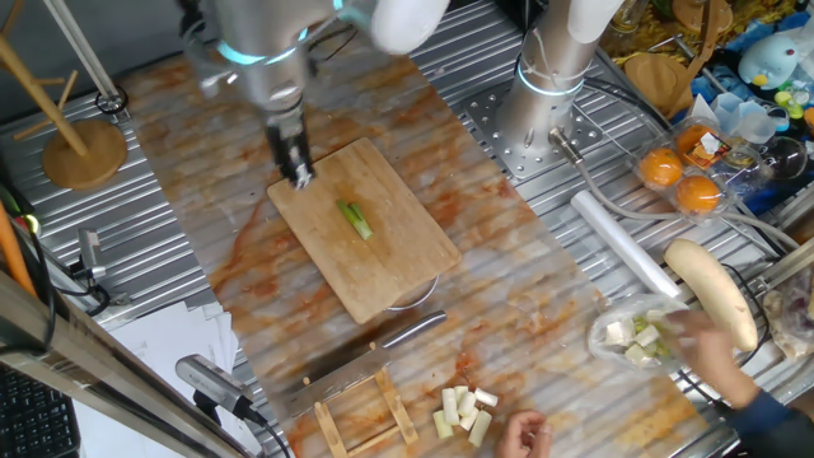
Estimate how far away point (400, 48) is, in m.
0.643
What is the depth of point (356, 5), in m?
0.623
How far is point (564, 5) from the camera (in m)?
0.911
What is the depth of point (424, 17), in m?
0.627
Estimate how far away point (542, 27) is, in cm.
99.0
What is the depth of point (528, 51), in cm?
104.8
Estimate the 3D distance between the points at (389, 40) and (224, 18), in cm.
17.9
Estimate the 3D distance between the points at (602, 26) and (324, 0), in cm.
52.2
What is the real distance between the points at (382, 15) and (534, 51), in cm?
49.9
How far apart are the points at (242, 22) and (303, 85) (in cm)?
13.1
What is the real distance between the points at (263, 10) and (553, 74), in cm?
59.1
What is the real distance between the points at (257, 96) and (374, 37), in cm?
18.1
